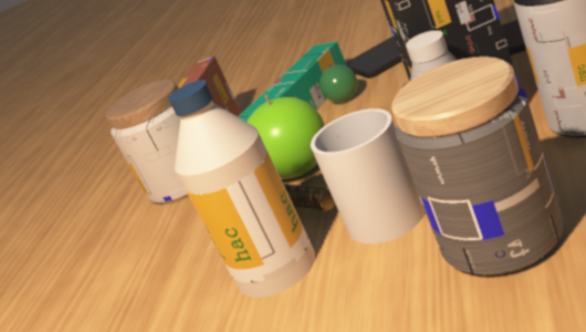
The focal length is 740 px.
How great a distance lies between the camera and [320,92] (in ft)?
2.82

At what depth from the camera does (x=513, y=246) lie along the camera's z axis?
473 millimetres

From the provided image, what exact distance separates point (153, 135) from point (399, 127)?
346 millimetres

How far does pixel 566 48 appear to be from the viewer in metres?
0.55

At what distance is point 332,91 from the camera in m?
0.82

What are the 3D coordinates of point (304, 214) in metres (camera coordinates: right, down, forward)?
(0.010, 0.043, 0.660)

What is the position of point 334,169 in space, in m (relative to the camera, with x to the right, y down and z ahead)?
(0.031, 0.003, 0.553)

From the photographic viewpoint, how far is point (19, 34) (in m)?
2.40

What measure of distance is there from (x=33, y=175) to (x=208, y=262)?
1.681 ft

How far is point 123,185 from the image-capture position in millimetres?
890

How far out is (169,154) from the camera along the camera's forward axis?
76.0 cm

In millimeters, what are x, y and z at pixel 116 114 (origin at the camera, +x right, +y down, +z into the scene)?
(-182, -53, 757)

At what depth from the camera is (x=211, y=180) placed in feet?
1.73

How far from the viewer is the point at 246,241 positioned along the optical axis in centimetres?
54.9
